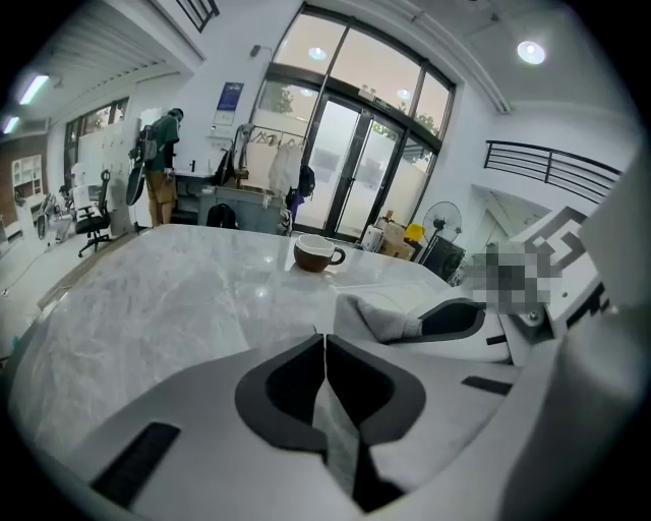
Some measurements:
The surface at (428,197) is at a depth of 2.77m.
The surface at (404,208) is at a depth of 3.00m.
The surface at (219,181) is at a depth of 1.72m.
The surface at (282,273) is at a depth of 0.33m.
